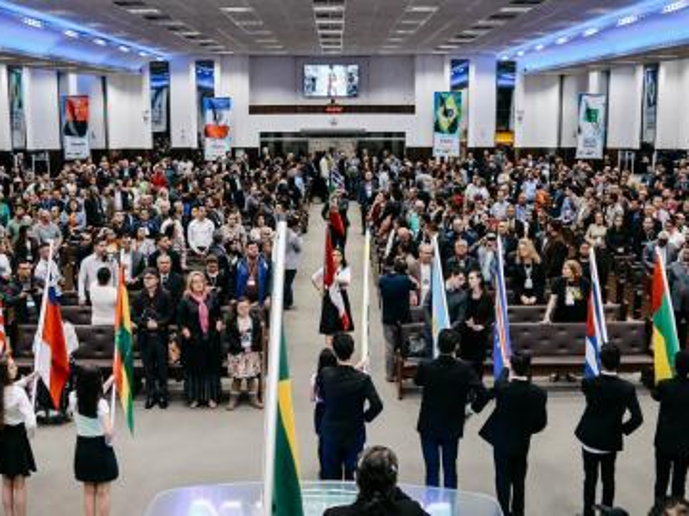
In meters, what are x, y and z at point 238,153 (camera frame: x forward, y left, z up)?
(35.33, 3.96, 3.89)

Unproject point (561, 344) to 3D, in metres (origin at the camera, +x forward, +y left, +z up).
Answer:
(10.74, -2.46, -0.99)

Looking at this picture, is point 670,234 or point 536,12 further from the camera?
point 536,12

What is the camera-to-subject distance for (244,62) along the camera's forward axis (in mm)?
37519

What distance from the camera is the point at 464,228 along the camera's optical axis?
45.7ft

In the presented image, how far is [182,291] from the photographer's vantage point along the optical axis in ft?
36.4

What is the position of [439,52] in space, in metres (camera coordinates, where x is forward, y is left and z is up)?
(36.04, -3.60, 7.82)

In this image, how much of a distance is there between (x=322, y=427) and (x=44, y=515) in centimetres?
235

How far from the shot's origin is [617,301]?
49.3ft

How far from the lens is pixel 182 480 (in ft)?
26.5

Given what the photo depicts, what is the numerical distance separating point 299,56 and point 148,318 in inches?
1189

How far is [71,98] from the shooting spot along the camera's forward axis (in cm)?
2309

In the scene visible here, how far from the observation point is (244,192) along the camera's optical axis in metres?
21.2

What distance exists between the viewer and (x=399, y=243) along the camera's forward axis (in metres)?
13.4

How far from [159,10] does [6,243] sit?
910cm

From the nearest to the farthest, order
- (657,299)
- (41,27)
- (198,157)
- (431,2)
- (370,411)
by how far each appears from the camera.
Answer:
(370,411)
(657,299)
(431,2)
(41,27)
(198,157)

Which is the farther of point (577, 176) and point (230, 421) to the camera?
point (577, 176)

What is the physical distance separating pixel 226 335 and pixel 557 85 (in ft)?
112

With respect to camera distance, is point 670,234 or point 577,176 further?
point 577,176

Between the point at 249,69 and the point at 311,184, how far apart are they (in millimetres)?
13686

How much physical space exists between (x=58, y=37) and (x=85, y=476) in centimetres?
2270

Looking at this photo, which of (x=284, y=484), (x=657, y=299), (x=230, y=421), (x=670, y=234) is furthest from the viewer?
(x=670, y=234)

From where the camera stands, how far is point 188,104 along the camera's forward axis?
37.3 meters
